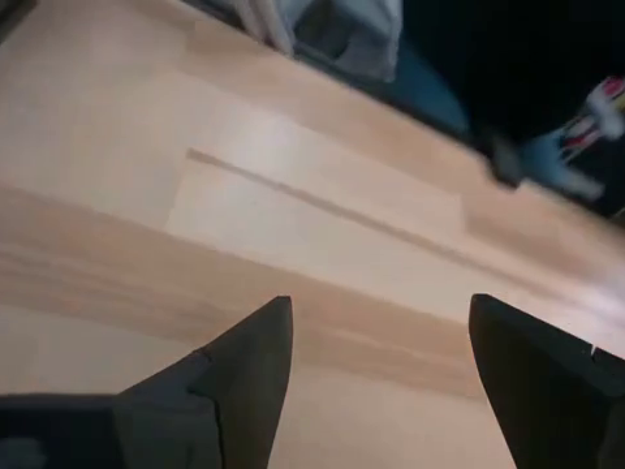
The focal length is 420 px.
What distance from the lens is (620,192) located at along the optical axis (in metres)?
0.33

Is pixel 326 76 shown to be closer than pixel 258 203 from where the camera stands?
No

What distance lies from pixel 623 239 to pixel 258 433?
1.252 feet

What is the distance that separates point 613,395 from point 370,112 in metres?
0.22

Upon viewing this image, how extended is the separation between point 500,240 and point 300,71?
0.514 feet

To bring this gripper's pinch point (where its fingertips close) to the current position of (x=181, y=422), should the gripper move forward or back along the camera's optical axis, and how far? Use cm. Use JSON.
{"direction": "back", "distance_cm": 5.9}

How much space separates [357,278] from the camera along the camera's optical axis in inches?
7.21

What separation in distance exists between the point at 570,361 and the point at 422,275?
0.14m

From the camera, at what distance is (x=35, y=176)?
0.14 meters

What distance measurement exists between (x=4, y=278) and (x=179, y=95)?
104mm

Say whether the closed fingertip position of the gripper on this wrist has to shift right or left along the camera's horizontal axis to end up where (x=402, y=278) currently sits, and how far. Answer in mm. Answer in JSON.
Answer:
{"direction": "right", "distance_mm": 24}

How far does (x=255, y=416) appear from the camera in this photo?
75mm

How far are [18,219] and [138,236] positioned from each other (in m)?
0.03

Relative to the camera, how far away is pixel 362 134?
0.792ft

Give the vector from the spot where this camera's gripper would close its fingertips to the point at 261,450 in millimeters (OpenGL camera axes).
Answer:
(-28, -21, 28)

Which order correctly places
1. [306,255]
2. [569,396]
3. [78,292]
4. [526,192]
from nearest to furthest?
[569,396]
[78,292]
[306,255]
[526,192]

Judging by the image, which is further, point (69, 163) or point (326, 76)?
point (326, 76)

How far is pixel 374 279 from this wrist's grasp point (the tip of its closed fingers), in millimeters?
80

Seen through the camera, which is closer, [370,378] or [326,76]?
[370,378]

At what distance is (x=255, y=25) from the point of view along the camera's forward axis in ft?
0.79

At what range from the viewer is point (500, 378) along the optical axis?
0.282 ft

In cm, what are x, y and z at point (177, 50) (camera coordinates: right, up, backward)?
(-6.4, 8.8, -20.7)

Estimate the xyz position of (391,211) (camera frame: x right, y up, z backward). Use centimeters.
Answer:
(4.1, 1.2, -21.7)

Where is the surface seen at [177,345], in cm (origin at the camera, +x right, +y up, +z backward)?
(-4.1, -3.4, -13.4)

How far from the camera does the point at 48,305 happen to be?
12.5 centimetres

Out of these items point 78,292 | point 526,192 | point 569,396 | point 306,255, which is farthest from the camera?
point 526,192

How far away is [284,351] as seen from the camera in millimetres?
93
